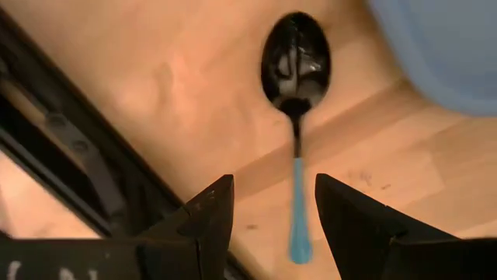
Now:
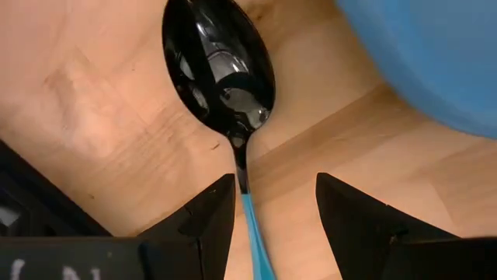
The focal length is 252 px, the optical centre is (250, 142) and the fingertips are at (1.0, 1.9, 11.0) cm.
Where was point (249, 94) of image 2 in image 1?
[317, 85]
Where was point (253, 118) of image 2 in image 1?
[314, 102]
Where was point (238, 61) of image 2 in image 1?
[315, 64]
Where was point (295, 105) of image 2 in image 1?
[339, 92]
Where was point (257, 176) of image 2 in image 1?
[305, 145]
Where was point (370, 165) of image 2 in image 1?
[387, 138]
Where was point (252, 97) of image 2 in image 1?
[319, 87]
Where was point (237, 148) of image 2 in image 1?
[296, 123]
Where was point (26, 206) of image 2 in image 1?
[124, 169]
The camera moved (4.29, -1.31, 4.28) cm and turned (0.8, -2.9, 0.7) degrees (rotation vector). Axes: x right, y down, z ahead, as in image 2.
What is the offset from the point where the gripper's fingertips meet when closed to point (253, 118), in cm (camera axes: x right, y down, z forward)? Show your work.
Same point in image 1: (314, 102)
Lens distortion: small
Corrected for the turn = (314, 102) rotated by (-0.8, 2.9, -0.7) degrees = (327, 104)
Parallax in x = 327 - 253 = 74 px
Pixels from centre = 327 - 250 = 77 px
Depth = (focal length * move right - pixels from centre * move ahead) / parallax = (252 * 4.29 - 77 * 4.28) / 74 = (1081.08 - 329.56) / 74 = 751.52 / 74 = 10.2 cm
Right of the camera = (x - centre x) * depth / focal length = (253 - 250) * 10.2 / 252 = 0.1 cm
Down from the camera = (y - centre y) * depth / focal length = (118 - 142) * 10.2 / 252 = -1.0 cm
From the fingertips = (right, down, depth) - fingertips = (0.1, -1.0, 10.2) - (1.0, 1.9, 11.0) = (-0.9, -2.9, -0.8) cm
Would the fingertips close on that exact spot? no
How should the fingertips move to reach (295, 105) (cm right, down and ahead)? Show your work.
Same point in image 1: (339, 92)
Lens distortion: small
Corrected for the turn = (339, 92) rotated by (-0.8, 2.9, -0.7) degrees = (353, 94)
Parallax in x = 353 - 295 = 58 px
Pixels from centre = 353 - 250 = 103 px
Depth = (focal length * move right - pixels from centre * move ahead) / parallax = (252 * 4.29 - 103 * 4.28) / 58 = (1081.08 - 440.84) / 58 = 640.24 / 58 = 11.0 cm
Right of the camera = (x - centre x) * depth / focal length = (295 - 250) * 11.0 / 252 = 2.0 cm
Down from the camera = (y - centre y) * depth / focal length = (105 - 142) * 11.0 / 252 = -1.6 cm
From the fingertips = (right, down, depth) - fingertips = (2.0, -1.6, 11.0) - (1.0, 1.9, 11.0) = (1.0, -3.5, 0.0) cm
Would the fingertips close on that exact spot? no
